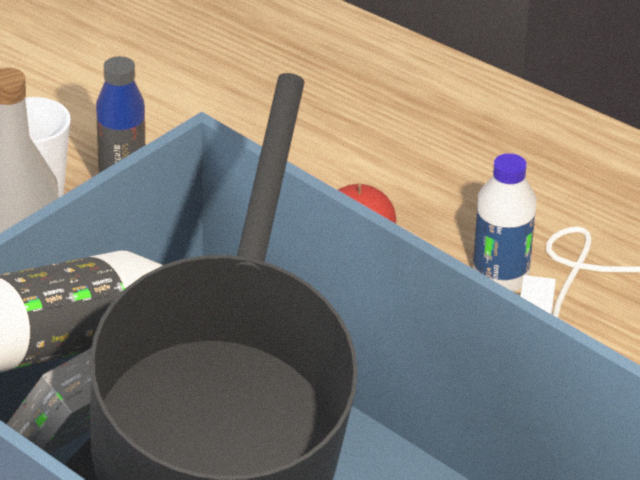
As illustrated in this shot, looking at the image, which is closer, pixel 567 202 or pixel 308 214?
pixel 308 214

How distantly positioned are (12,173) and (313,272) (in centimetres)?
27.3

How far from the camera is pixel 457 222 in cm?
256.9

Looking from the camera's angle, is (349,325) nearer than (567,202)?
Yes

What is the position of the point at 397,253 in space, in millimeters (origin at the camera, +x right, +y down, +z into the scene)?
(64, 11, 2211)

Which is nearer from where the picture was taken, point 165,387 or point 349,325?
point 165,387

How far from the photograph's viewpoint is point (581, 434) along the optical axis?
84.80 inches

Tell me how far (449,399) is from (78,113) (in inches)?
24.45

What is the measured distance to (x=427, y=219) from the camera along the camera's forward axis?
2.571 m

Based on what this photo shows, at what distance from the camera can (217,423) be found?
208.6 centimetres

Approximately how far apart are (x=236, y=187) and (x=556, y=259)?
0.362m

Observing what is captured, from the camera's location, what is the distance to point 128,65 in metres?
2.509

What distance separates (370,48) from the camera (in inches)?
109.94

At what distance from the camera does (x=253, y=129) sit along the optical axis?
267.8 cm

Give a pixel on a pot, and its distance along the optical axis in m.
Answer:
(225, 357), 2.122 m

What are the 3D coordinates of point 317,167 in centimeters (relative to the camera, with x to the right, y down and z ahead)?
(-0.2, -7.2, 263.1)

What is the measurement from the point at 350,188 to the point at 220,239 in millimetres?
175

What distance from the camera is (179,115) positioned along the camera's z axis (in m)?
2.693
